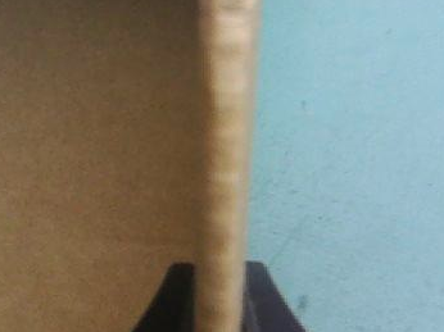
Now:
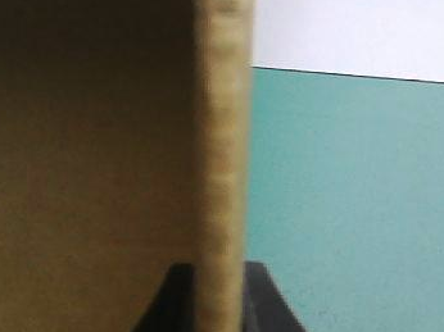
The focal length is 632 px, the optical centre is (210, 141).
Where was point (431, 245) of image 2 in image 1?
[286, 45]
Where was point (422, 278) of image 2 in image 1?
[269, 75]
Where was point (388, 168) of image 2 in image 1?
out of view
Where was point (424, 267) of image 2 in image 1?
[273, 65]
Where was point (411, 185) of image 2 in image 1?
out of view
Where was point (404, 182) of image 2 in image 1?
out of view
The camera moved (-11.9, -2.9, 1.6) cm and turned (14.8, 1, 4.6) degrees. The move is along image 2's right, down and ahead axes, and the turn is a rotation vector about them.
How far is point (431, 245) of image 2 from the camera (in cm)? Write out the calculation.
Match in image 1: (286, 45)
Lens distortion: small
Corrected for the turn = (286, 45) rotated by (-14.8, -1, -4.6) degrees = (273, 204)
Parallax in x = 273 - 431 = -158 px
Pixels from centre = 273 - 210 = 63 px
Depth = (focal length · move right - pixels from centre · move ahead) / parallax = (632 · (-11.9) - 63 · 1.6) / (-158) = (-7520.8 - 100.8) / (-158) = -7621.6 / (-158) = 48.2 cm
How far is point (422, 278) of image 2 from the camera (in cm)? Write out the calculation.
Match in image 1: (269, 75)
Lens distortion: small
Corrected for the turn = (269, 75) rotated by (-14.8, -1, -4.6) degrees = (259, 235)
Parallax in x = 259 - 422 = -163 px
Pixels from centre = 259 - 210 = 49 px
Depth = (focal length · move right - pixels from centre · move ahead) / parallax = (632 · (-11.9) - 49 · 1.6) / (-163) = (-7520.8 - 78.4) / (-163) = -7599.2 / (-163) = 46.6 cm
